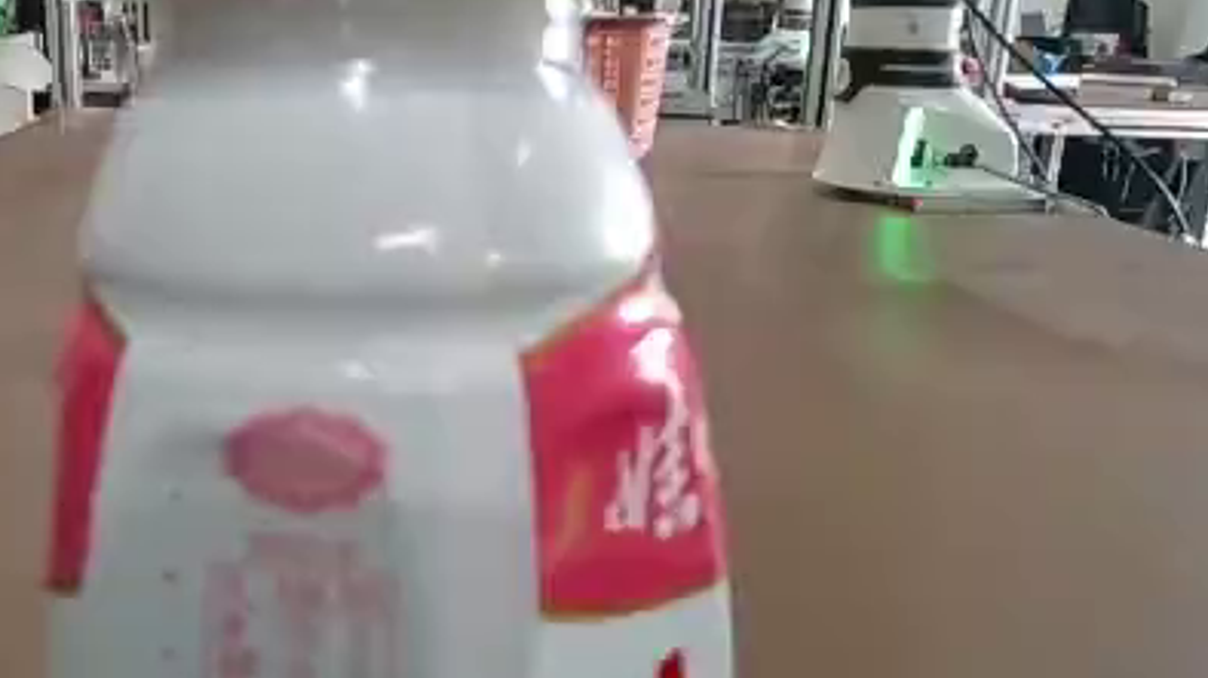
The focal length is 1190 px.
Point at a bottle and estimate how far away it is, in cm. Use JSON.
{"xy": [390, 612], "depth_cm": 8.3}
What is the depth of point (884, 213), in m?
1.130
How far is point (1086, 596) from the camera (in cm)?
38.8
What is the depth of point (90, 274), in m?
0.091
